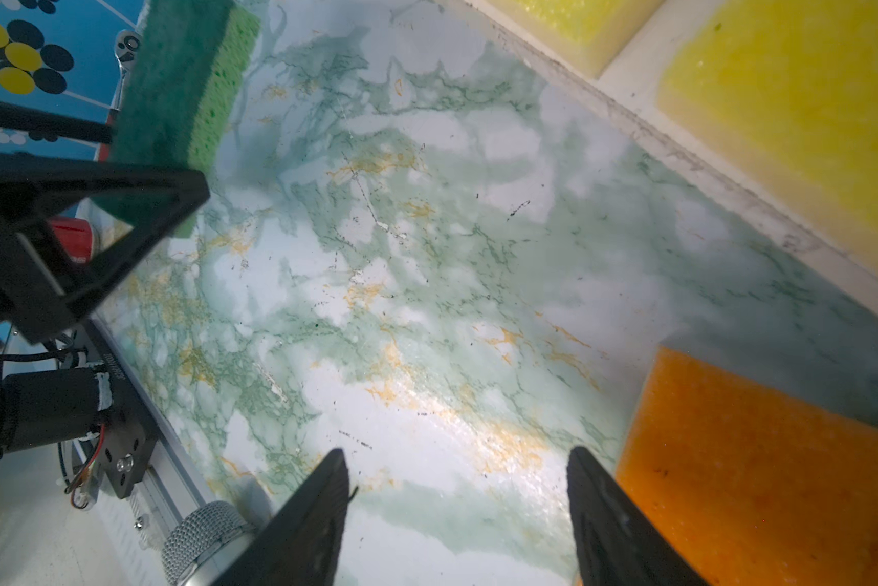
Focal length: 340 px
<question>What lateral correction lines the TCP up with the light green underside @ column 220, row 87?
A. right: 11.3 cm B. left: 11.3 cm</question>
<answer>B</answer>
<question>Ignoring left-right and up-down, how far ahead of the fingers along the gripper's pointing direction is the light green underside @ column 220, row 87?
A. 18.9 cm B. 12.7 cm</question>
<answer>B</answer>
